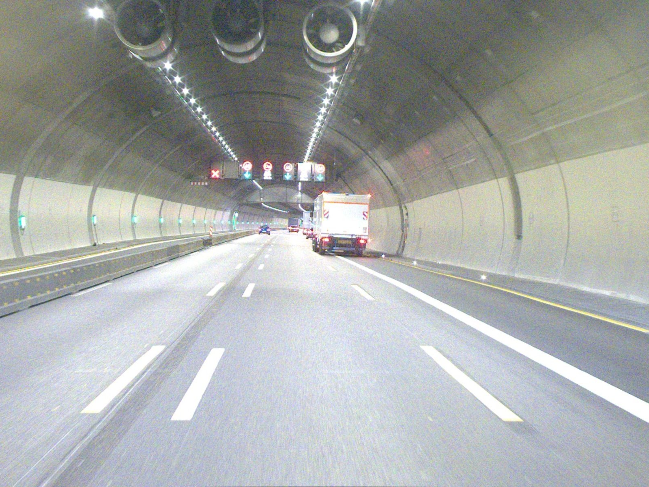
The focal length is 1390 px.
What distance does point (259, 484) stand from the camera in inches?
315

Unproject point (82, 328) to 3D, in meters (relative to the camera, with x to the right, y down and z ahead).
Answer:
(-3.38, 1.18, 19.35)

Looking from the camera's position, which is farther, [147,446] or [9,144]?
[9,144]

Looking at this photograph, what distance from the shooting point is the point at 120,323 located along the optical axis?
20.4 m

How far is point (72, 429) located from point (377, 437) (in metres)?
2.27

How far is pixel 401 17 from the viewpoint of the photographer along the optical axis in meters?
37.5

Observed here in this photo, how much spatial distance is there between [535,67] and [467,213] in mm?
25144

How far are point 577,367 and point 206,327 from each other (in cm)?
649

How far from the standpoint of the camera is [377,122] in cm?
6819

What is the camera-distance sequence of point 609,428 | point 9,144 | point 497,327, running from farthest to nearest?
point 9,144 → point 497,327 → point 609,428

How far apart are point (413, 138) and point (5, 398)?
2019 inches

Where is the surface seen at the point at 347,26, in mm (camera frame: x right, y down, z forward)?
(603, -5811, 37533)

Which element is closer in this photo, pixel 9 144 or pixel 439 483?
pixel 439 483

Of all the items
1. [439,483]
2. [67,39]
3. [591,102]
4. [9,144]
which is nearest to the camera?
[439,483]

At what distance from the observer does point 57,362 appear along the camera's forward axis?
49.0ft

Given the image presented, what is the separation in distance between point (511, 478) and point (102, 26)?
33763 mm

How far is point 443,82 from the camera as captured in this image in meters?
43.2

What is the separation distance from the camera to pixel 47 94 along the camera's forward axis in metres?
44.3

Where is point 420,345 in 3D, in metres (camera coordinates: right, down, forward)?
(1.19, 1.25, 17.18)

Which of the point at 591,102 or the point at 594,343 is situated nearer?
the point at 594,343

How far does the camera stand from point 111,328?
19.5 meters

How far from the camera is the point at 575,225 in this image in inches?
1368

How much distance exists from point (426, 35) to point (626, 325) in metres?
18.8
